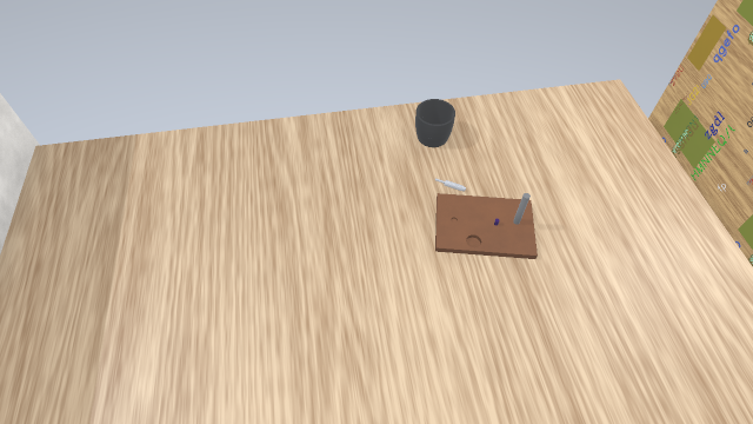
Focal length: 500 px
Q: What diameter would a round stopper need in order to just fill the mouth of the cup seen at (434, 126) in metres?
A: About 0.062 m
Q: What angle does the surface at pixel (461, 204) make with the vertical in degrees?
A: About 90 degrees
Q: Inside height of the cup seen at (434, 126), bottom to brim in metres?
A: About 0.055 m
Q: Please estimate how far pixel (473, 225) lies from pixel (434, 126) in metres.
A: About 0.186 m
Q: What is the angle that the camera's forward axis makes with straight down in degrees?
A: About 36 degrees
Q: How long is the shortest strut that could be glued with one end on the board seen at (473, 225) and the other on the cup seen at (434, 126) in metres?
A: About 0.109 m
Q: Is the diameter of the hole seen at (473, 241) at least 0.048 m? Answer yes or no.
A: No
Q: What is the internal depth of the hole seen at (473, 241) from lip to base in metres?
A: About 0.007 m
